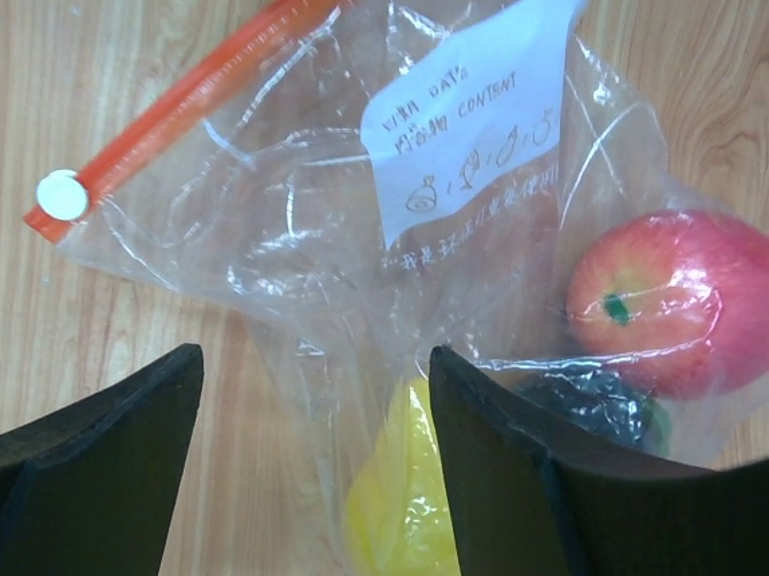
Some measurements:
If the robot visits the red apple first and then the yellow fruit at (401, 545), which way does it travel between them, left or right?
left
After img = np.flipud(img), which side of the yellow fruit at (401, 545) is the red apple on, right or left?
right
